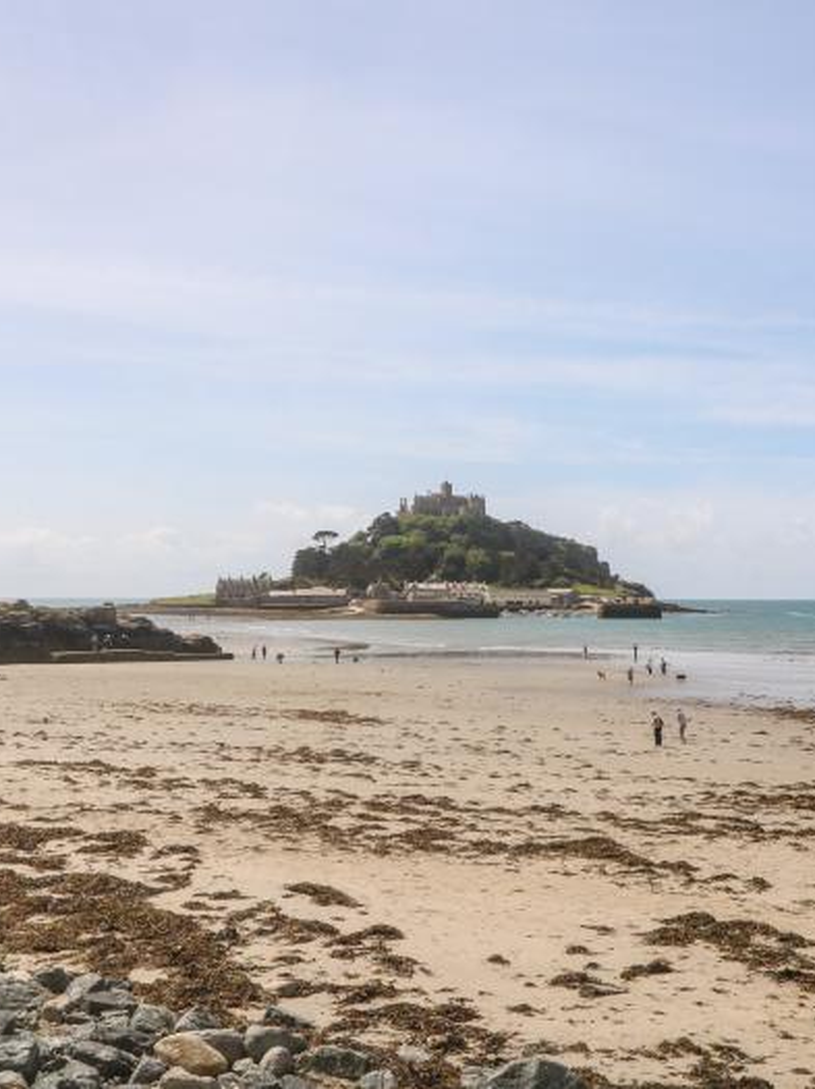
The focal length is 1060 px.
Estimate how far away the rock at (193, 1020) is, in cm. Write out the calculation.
Endpoints: (174, 1023), (217, 1022)
True span ≈ 34.9 cm
Span in pixels = √((217 − 174)² + (1023 − 1022)²) = 43 px
Distance from the camera = focal length × true span ÷ span in pixels = 1060 × 34.9 ÷ 43 = 860.3 cm
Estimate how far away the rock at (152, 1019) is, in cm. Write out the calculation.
Endpoints: (129, 1018), (173, 1018)
True span ≈ 35.5 cm
Span in pixels = 173 − 129 = 44 px
Distance from the camera = focal length × true span ÷ span in pixels = 1060 × 35.5 ÷ 44 = 855.2 cm
